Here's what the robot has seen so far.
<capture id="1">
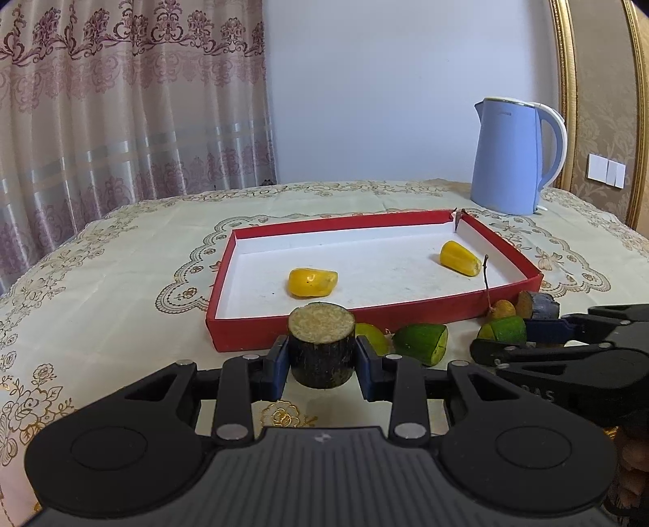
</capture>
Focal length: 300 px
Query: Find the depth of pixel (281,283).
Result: Relative to the camera, pixel (281,283) sits at a depth of 31.5 cm.
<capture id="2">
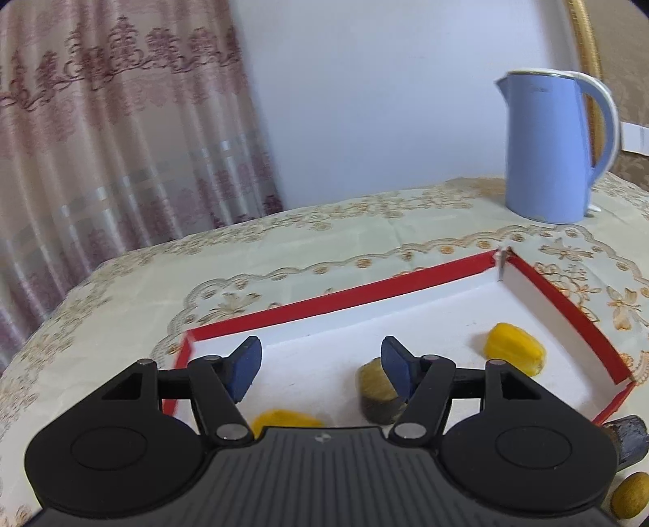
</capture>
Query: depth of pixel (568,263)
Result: The depth of pixel (568,263) is 26.4 cm.
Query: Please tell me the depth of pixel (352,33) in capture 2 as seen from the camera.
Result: The estimated depth of pixel (352,33) in capture 2 from the camera is 87.0 cm.
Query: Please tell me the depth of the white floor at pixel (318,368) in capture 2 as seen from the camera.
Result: The white floor at pixel (318,368) in capture 2 is at a depth of 23.1 cm.
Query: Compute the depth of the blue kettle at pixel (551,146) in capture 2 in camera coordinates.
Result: In camera coordinates, the blue kettle at pixel (551,146) in capture 2 has a depth of 31.0 cm.
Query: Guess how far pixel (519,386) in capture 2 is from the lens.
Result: The z-distance from the camera to pixel (519,386) in capture 2 is 7.3 cm.
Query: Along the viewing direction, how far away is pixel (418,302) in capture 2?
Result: The z-distance from the camera to pixel (418,302) in capture 2 is 26.8 cm.
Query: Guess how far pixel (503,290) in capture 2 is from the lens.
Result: The camera sees pixel (503,290) in capture 2 at a depth of 25.6 cm.
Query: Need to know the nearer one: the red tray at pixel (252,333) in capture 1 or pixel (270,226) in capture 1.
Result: Between the red tray at pixel (252,333) in capture 1 and pixel (270,226) in capture 1, the one more in the foreground is the red tray at pixel (252,333) in capture 1.
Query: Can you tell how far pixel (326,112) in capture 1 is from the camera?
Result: Pixel (326,112) in capture 1 appears at a camera distance of 121.0 cm.
